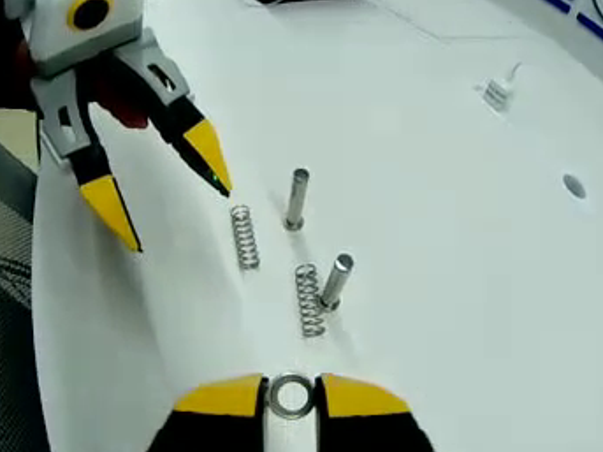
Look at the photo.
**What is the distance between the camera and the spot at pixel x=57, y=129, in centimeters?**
Estimated at 17.9 cm.

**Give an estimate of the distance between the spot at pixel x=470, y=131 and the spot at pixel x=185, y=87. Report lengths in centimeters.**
That's roughly 35.1 cm.

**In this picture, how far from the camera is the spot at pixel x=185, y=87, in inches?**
8.5 in or so.

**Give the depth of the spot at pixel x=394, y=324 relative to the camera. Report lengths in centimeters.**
Somewhere near 26.1 cm.

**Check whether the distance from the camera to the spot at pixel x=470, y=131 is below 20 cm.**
No.

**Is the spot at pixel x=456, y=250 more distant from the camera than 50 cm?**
No.

